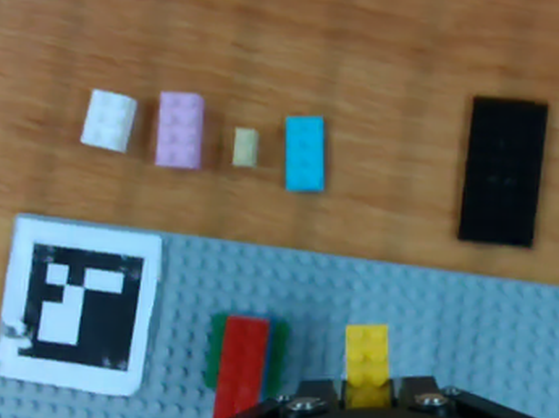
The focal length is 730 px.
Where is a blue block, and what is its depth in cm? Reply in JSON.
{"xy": [304, 128], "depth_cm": 31.8}
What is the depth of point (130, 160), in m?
0.33
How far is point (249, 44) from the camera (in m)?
0.33
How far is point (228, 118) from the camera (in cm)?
32.6
